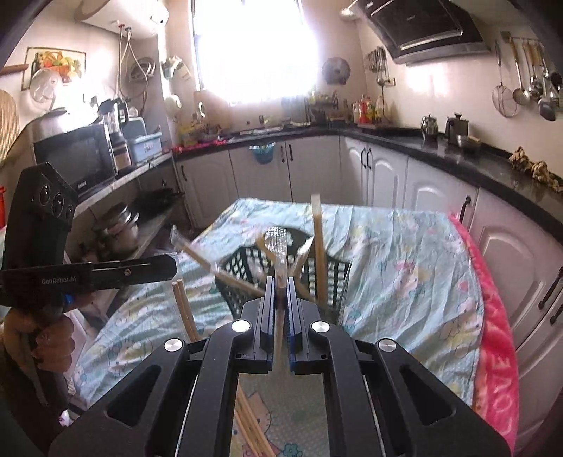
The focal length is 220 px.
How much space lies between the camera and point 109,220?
0.814 meters

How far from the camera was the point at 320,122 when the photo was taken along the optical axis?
6.038 ft

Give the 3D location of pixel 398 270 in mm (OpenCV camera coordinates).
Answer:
(250, 83, 404)

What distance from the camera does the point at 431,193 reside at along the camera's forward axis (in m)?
0.673

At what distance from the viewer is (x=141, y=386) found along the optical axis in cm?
4.5

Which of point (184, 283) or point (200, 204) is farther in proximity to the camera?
point (200, 204)

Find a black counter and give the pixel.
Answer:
[440,147]

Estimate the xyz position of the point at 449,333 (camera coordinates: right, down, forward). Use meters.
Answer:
(0.277, 0.167, 0.242)

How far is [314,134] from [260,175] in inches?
20.37

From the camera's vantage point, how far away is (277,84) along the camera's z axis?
1.782 metres

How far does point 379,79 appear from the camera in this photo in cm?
147.8

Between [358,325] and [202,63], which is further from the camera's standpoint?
[202,63]

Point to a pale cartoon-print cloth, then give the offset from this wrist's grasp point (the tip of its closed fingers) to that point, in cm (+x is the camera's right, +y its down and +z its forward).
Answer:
[405, 266], offset (26.9, 4.1, 27.7)

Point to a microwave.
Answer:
(76, 157)

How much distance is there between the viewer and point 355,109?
66.32 inches

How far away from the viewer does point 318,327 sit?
80 mm

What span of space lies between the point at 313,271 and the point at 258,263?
9.2 centimetres

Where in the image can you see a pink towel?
[496,344]

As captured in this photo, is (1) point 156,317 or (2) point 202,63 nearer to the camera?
(1) point 156,317

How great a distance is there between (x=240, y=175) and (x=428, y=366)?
160.3 cm

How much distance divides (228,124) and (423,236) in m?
1.938
